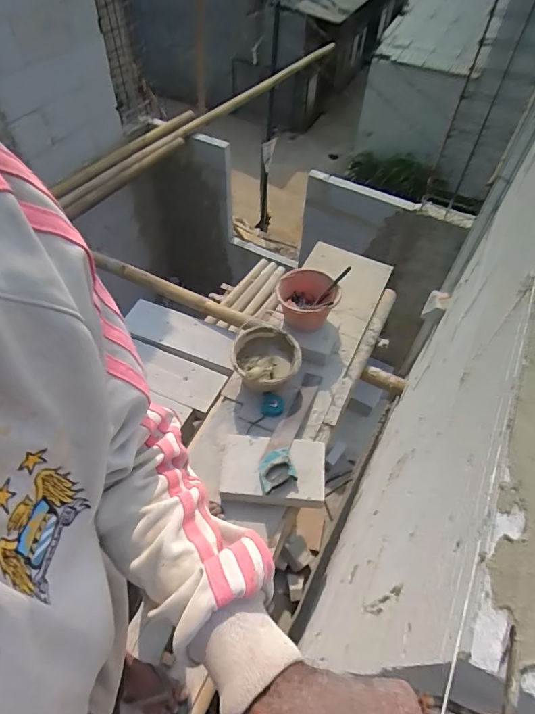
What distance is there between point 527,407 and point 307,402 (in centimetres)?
123.4

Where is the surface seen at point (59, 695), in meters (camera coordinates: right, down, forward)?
(-0.102, 0.166, 0.210)

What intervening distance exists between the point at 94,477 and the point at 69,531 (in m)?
0.037

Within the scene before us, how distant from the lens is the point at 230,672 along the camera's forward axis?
262mm

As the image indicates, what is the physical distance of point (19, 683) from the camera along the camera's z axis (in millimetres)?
176

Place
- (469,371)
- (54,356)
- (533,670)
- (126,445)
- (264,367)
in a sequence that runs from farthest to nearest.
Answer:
(264,367)
(469,371)
(126,445)
(533,670)
(54,356)

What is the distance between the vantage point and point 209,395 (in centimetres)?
190.3

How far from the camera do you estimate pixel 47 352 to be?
19.2cm

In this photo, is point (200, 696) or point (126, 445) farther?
point (200, 696)

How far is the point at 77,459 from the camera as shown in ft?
0.784

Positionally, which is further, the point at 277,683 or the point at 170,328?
the point at 170,328

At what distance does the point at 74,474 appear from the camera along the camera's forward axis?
24.5 centimetres

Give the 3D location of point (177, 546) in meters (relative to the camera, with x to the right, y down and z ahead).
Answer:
(-0.065, 0.137, 0.311)

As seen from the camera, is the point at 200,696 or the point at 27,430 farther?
the point at 200,696

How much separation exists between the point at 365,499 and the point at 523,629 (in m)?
1.403

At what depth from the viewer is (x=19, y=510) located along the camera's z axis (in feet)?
0.679

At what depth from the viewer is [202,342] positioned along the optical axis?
1.979 m

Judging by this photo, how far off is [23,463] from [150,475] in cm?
15.0

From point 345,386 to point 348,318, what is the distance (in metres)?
0.362

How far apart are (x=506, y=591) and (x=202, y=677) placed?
43.98 inches

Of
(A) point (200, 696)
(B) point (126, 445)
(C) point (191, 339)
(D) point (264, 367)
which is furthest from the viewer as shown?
(C) point (191, 339)

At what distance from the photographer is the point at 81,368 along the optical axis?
0.208m

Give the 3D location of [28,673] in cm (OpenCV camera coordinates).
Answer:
(-10.1, 13.4, 18.1)
